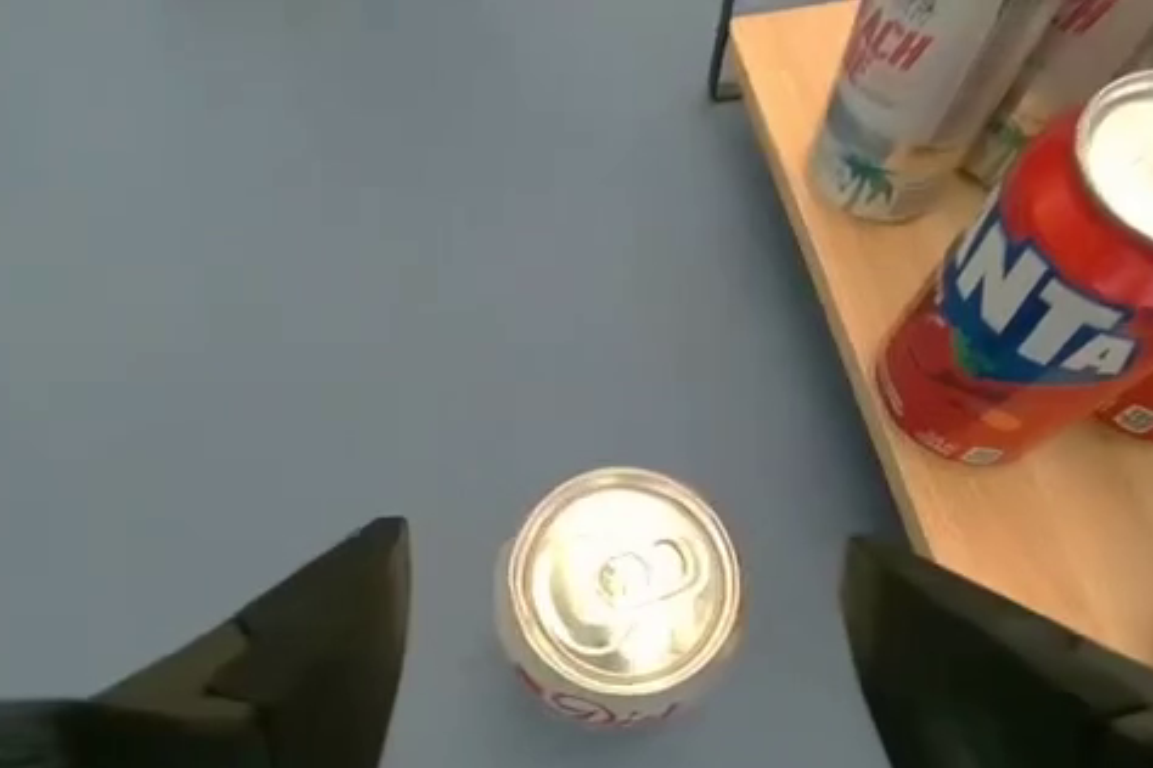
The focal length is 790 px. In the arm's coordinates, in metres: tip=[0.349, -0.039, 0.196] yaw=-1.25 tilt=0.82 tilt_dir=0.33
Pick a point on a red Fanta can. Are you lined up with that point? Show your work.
Red Fanta can: at (1093, 261)
Spot straight below the gripper: (615, 672)
Gap right in the image ~ 0.114 m
Gap up in the image ~ 0.087 m
Image right, in the arm's axes = (cos(yaw), sin(yaw)) = (cos(-1.25), sin(-1.25)) = (0.315, -0.949)
Image up, in the arm's axes = (-sin(yaw), cos(yaw)) = (0.949, 0.315)
Move = gap right * image right + gap up * image up = 0.114 * (0.315, -0.949) + 0.087 * (0.949, 0.315) = (0.118, -0.081) m
Target = tip + move = (0.349, -0.039) + (0.118, -0.081) = (0.467, -0.120) m
Length of the move = sqrt(0.118**2 + (-0.081)**2) = 0.143 m
Lined up (within 0.02 m)? 0.143 >= 0.02, so no
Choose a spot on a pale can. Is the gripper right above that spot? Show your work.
Pale can: at (920, 91)
Spot straight below the gripper: (615, 672)
Gap right in the image ~ 0.113 m
Gap up in the image ~ 0.196 m
Image right, in the arm's axes = (cos(yaw), sin(yaw)) = (cos(-1.25), sin(-1.25)) = (0.315, -0.949)
Image up, in the arm's axes = (-sin(yaw), cos(yaw)) = (0.949, 0.315)
Move = gap right * image right + gap up * image up = 0.113 * (0.315, -0.949) + 0.196 * (0.949, 0.315) = (0.222, -0.045) m
Target = tip + move = (0.349, -0.039) + (0.222, -0.045) = (0.571, -0.084) m
Length of the move = sqrt(0.222**2 + (-0.045)**2) = 0.227 m
Lined up (within 0.02 m)? 0.227 >= 0.02, so no
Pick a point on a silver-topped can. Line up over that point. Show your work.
Silver-topped can: at (623, 596)
Spot straight below the gripper: (615, 672)
Gap right in the image ~ 0.003 m
Gap up in the image ~ 0.018 m
Image right, in the arm's axes = (cos(yaw), sin(yaw)) = (cos(-1.25), sin(-1.25)) = (0.315, -0.949)
Image up, in the arm's axes = (-sin(yaw), cos(yaw)) = (0.949, 0.315)
Move = gap right * image right + gap up * image up = 0.003 * (0.315, -0.949) + 0.018 * (0.949, 0.315) = (0.018, 0.003) m
Target = tip + move = (0.349, -0.039) + (0.018, 0.003) = (0.367, -0.036) m
Length of the move = sqrt(0.018**2 + 0.003**2) = 0.018 m
Lined up already (within 0.02 m)? 0.018 < 0.02, so yes
